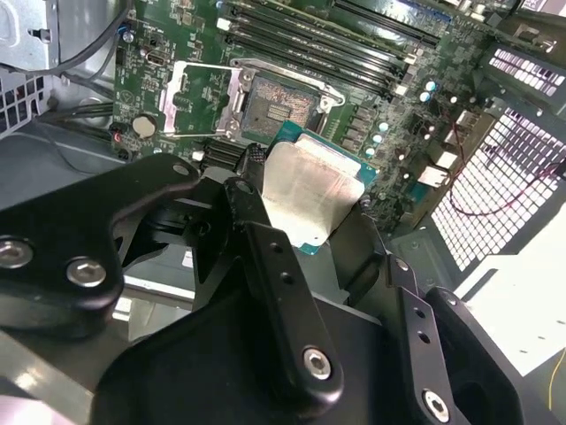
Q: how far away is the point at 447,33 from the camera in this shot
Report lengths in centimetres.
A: 27.3 centimetres
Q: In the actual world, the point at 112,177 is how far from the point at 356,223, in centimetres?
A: 9.1 centimetres
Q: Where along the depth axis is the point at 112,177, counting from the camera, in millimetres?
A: 87 millimetres
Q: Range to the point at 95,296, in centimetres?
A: 5.9 centimetres
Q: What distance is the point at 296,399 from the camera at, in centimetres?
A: 5.7 centimetres
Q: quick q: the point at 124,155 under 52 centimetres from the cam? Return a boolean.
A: true
